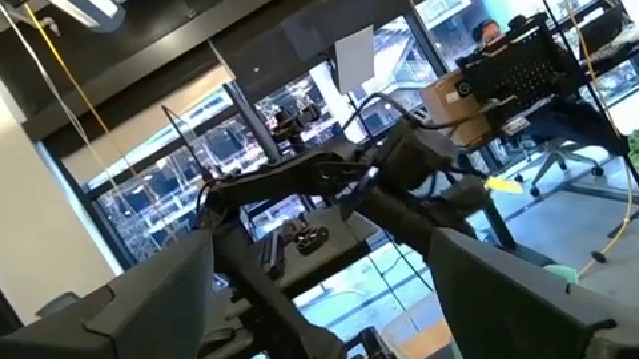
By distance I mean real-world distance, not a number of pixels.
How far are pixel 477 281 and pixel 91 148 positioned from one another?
389.7 cm

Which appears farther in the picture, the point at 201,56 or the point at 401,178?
the point at 201,56

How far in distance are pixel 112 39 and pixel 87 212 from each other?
4.737 feet

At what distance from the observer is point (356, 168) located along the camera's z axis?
1.704ft

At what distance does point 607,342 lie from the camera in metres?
0.06

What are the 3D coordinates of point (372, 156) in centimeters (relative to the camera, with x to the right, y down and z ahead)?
(6.3, -2.9, 53.0)

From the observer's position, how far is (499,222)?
8.873ft

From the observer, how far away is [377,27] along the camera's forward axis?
11.765 feet

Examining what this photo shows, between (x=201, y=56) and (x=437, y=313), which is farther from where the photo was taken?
(x=201, y=56)

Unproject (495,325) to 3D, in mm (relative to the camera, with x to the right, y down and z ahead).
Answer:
(32, 27, 81)

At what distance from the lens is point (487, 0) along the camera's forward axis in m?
3.64

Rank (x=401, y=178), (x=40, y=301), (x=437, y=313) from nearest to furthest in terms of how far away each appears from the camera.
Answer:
(x=401, y=178)
(x=437, y=313)
(x=40, y=301)

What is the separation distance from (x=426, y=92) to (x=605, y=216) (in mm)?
1225

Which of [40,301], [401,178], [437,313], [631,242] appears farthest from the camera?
[40,301]

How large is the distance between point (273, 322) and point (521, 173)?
331.1cm

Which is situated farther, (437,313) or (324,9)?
(324,9)

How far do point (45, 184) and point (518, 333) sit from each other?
3900 mm

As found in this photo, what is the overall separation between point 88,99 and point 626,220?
372.9 cm

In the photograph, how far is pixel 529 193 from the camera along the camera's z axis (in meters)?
3.30

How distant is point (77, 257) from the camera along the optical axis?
330.8 centimetres

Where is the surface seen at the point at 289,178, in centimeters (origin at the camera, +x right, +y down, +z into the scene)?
(-3.9, -0.1, 55.1)

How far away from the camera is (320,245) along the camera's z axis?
123.2 cm

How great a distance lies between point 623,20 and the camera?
2613 mm
